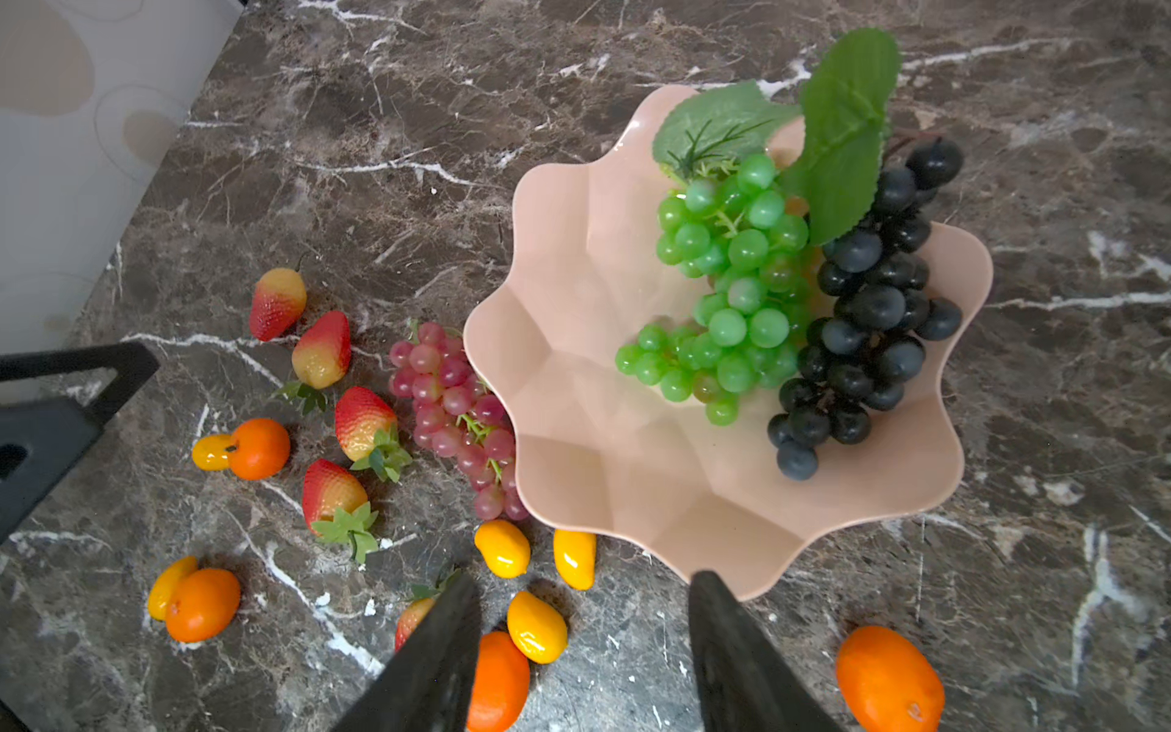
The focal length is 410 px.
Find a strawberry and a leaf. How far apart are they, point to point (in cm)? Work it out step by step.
Strawberry: pixel (363, 418), depth ≈ 28.1 cm
Leaf: pixel (721, 123), depth ≈ 20.6 cm
Offset in the image plane ≈ 26.6 cm
Depth offset = 28.1 - 20.6 = 7.5 cm
Distance = √(offset in the image plane² + depth offset²) = √(26.6² + 7.5²) = 27.6 cm
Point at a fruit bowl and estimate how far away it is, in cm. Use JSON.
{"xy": [628, 468], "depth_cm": 23.5}
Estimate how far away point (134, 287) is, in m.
0.412
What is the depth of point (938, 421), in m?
0.182
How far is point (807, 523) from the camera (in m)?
0.191
